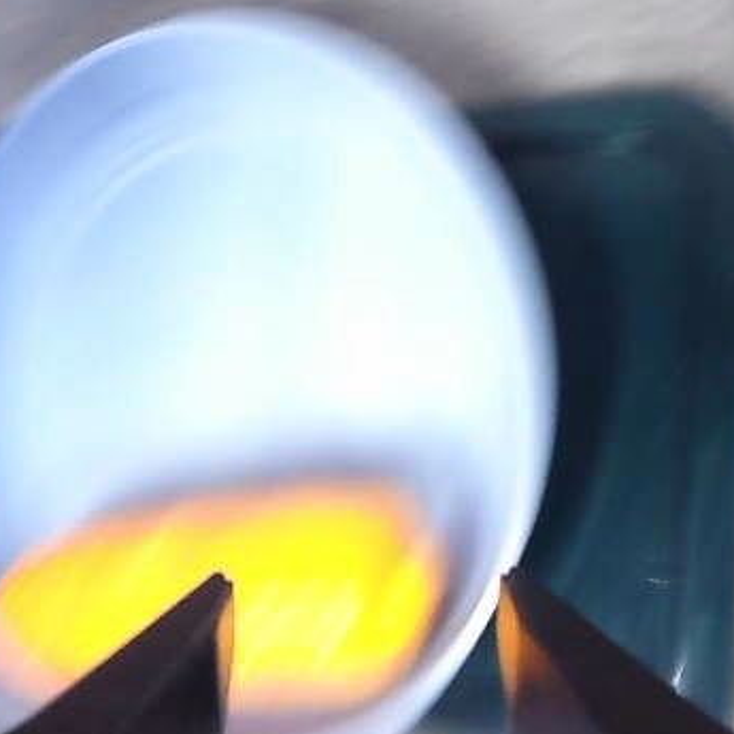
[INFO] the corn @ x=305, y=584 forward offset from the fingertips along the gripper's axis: 7 centimeters
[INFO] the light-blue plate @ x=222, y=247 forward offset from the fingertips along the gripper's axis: 17 centimeters
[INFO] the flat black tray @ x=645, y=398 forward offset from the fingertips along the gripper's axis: 10 centimeters
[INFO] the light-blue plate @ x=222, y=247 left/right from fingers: Left by 4 centimeters
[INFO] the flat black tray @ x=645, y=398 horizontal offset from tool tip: Right by 6 centimeters
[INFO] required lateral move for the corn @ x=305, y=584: Left
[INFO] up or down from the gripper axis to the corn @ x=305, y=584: Down
